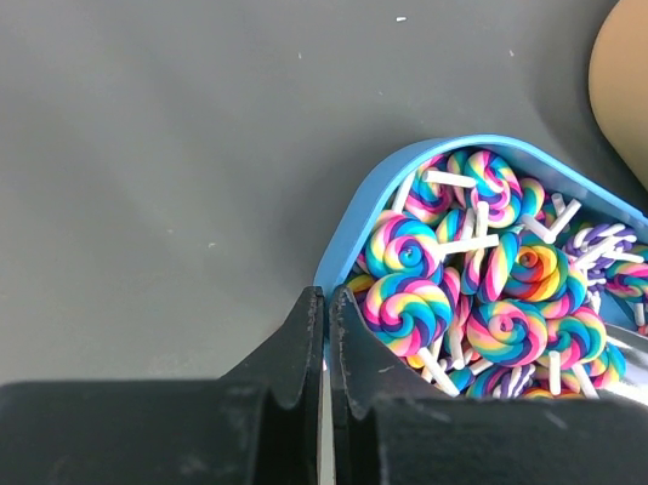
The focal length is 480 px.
- What distance separates the surface at <12, 364> from the camera, in cm? Tell me briefly.
- I'd estimate 17.3 cm.
- Can you estimate how far the surface at <189, 251> is from the surface at <86, 22>, in cm? Tell me briefly.
- 8.3 cm
- Depth to the surface at <259, 117>, please. [cm] Tell me briefly.
- Looks like 16.8 cm.
